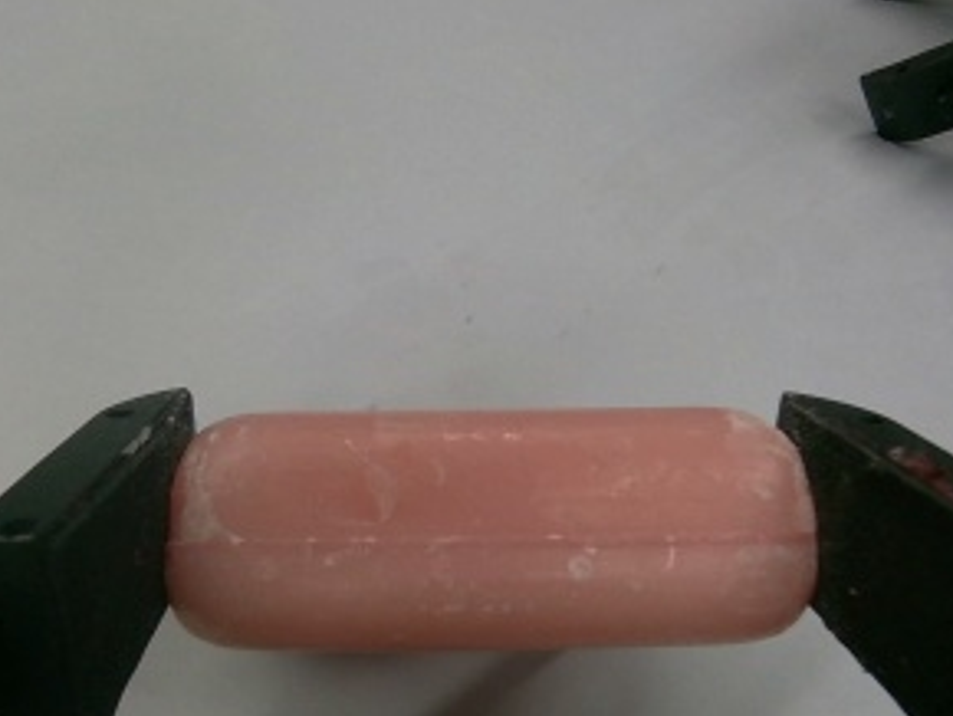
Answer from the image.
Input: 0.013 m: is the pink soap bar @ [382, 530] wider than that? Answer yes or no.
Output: Yes
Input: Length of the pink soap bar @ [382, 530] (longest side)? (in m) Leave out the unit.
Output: 0.073
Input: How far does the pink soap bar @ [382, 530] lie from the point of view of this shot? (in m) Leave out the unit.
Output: 0.079
